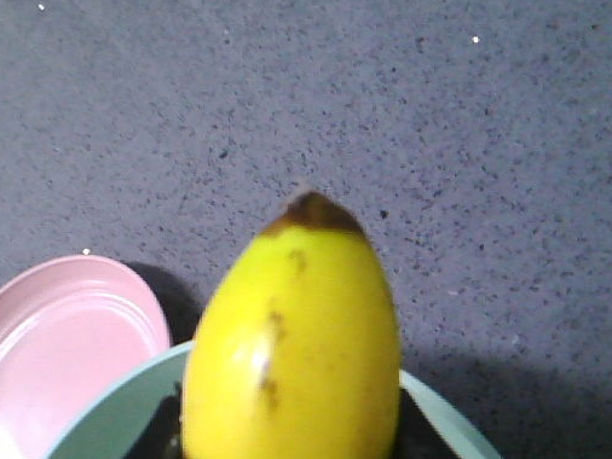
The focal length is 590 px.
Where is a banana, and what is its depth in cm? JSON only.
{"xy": [292, 389], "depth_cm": 8.0}
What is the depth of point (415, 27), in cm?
36.4
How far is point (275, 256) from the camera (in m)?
0.088
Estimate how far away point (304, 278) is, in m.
0.085
